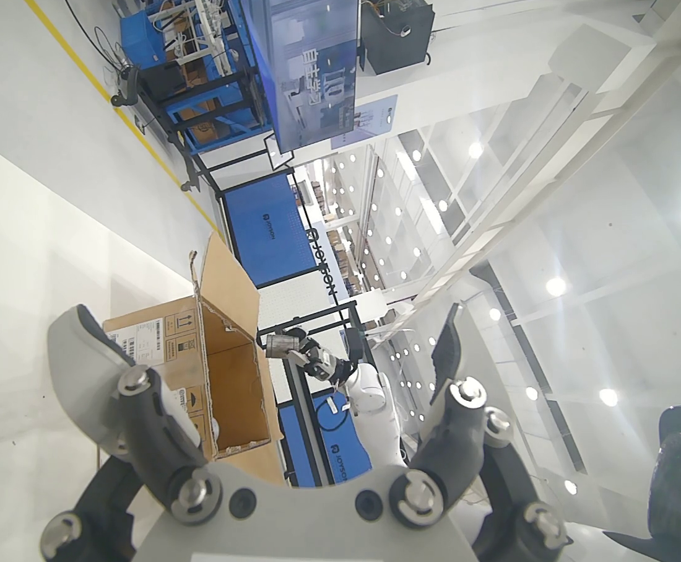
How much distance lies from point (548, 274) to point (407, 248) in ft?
9.953

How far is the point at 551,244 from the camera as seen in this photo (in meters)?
6.564

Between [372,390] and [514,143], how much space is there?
663.9 cm

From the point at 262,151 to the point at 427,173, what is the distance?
416.0 cm

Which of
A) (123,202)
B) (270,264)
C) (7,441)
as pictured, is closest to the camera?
(7,441)

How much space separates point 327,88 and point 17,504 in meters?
3.162

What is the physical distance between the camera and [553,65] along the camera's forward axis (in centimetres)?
424.7

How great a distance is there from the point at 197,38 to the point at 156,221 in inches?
68.67

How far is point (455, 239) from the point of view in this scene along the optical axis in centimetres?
699.1

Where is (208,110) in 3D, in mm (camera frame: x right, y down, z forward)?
(-1334, -1735, 2905)

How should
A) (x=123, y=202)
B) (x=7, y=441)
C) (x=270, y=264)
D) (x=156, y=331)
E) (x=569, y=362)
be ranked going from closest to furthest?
(x=7, y=441)
(x=156, y=331)
(x=123, y=202)
(x=270, y=264)
(x=569, y=362)

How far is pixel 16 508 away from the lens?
0.212 meters

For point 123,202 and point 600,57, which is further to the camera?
point 600,57

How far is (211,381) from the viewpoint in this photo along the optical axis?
0.655m

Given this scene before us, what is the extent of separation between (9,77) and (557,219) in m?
7.860

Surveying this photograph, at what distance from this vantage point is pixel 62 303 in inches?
13.85

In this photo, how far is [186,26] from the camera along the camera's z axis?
2.737 metres

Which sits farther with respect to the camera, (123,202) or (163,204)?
(163,204)

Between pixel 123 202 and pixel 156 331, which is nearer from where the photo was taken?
pixel 156 331

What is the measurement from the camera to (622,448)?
235.62 inches

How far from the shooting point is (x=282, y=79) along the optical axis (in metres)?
2.443

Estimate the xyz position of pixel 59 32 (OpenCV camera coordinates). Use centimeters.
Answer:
(-161.8, -146.1, 145.2)

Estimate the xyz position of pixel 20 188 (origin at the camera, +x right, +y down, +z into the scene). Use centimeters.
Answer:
(-41.7, -12.4, 32.8)
